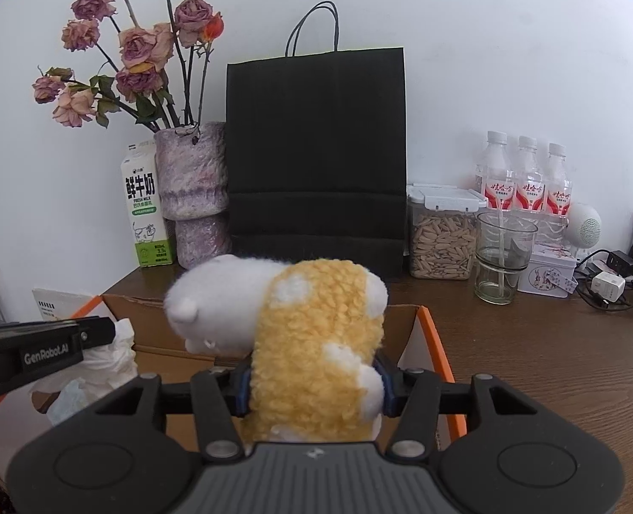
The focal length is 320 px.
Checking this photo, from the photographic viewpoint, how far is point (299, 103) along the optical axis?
1.292ft

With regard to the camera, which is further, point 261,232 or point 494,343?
point 261,232

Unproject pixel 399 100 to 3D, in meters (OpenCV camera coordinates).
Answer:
(0.103, -0.197, 0.352)

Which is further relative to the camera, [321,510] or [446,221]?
[446,221]

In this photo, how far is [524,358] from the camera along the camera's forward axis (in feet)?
0.88

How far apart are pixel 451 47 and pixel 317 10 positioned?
0.740 feet

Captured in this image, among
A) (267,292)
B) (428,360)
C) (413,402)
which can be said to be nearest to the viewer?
(413,402)

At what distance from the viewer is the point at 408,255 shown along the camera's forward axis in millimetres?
483

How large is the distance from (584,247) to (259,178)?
0.57 meters

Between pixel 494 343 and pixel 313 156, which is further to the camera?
pixel 313 156

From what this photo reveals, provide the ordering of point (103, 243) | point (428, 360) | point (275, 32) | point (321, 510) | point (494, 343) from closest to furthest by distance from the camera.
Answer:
point (321, 510) → point (428, 360) → point (494, 343) → point (275, 32) → point (103, 243)

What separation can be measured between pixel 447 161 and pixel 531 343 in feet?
1.04

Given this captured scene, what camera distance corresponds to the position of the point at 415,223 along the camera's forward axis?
16.61 inches

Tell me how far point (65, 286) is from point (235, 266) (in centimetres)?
100.1

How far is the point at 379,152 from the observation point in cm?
38.5

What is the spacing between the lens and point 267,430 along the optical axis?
88mm

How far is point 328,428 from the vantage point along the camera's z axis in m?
0.09

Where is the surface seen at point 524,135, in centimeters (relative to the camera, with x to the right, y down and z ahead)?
(35.4, -21.6, 42.6)

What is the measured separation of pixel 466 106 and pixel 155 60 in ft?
1.53

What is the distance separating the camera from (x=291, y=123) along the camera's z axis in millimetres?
405

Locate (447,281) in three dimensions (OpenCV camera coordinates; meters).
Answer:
(0.195, 0.034, 0.442)

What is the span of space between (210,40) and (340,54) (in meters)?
0.17

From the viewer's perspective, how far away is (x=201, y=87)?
453 mm
